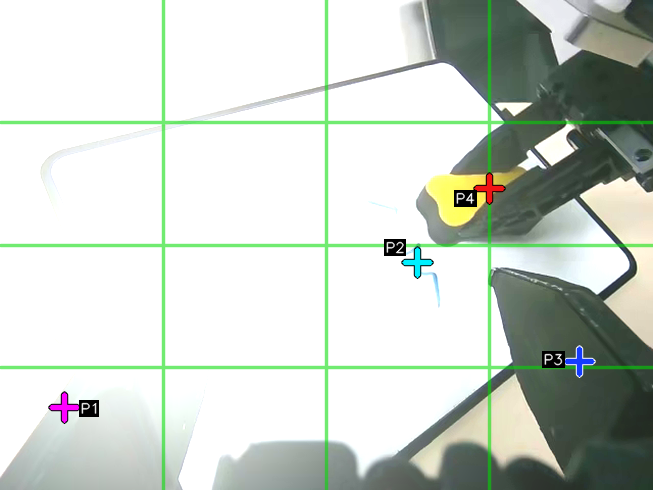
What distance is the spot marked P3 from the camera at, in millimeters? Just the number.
71

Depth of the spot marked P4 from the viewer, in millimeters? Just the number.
223

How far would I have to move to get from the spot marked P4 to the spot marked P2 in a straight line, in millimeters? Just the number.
61

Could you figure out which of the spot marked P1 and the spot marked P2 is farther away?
spot marked P2

